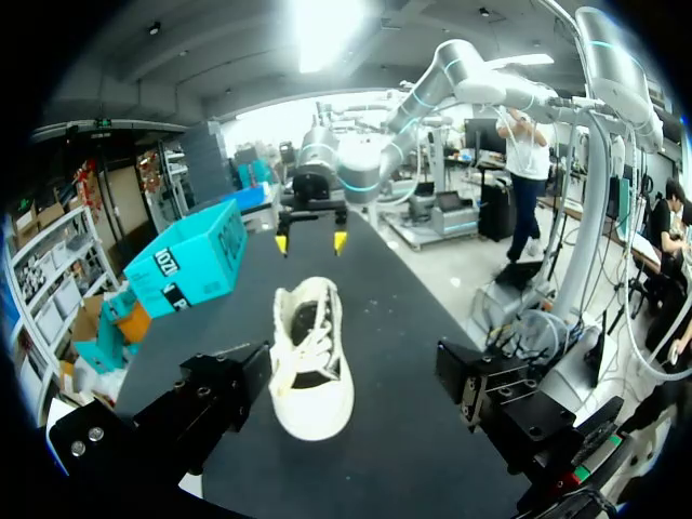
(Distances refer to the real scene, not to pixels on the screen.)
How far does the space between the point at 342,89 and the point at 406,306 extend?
5179 millimetres

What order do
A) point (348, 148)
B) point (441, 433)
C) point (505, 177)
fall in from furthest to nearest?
point (505, 177), point (348, 148), point (441, 433)

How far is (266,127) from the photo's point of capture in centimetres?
412.4

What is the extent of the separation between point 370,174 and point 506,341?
0.922m

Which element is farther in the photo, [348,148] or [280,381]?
[348,148]

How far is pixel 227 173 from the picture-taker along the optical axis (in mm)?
1560

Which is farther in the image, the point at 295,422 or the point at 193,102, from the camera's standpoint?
the point at 193,102

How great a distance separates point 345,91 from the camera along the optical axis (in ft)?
12.653

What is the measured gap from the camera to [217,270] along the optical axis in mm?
457

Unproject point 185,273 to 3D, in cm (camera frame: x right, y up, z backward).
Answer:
(-38.6, -1.5, -42.6)

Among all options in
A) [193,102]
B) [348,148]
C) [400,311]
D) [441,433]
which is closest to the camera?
[441,433]

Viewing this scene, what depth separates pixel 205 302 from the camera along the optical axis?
472mm

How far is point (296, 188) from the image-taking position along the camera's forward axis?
39.7 cm

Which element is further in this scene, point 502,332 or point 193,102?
point 193,102

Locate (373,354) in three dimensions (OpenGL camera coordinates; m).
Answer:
(0.030, -0.124, -0.306)

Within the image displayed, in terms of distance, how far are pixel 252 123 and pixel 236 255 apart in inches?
197.07

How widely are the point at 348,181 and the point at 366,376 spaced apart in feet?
1.527

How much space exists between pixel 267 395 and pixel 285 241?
255 millimetres

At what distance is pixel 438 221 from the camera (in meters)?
2.002

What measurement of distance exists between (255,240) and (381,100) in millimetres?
1203

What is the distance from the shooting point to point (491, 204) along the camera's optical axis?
6.029 feet

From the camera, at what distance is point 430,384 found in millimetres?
248

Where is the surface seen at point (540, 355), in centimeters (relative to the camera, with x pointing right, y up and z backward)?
(82.5, -39.1, -69.7)
